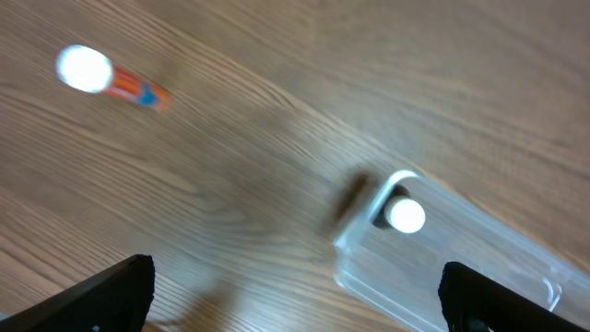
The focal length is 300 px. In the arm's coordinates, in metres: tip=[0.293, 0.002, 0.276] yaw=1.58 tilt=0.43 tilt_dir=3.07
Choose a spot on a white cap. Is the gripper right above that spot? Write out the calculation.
White cap: at (85, 67)
Where the gripper would land: (288, 188)
Gap right in the picture ≈ -0.160 m
Gap up in the picture ≈ 0.105 m
Picture right, in the arm's axes = (cos(yaw), sin(yaw)) = (cos(1.58), sin(1.58)) = (-0.009, 1.000)
Picture up, in the arm's axes = (-sin(yaw), cos(yaw)) = (-1.000, -0.009)
Move = gap right × picture right + gap up × picture up = -0.160 × (-0.009, 1.000) + 0.105 × (-1.000, -0.009) = (-0.104, -0.161) m
New position = tip + move = (0.293, 0.002) + (-0.104, -0.161) = (0.189, -0.159) m
Length of the move = √((-0.104)² + (-0.161)²) = 0.192 m
Lined up (within 0.02 m)? 0.192 ≥ 0.02, so no
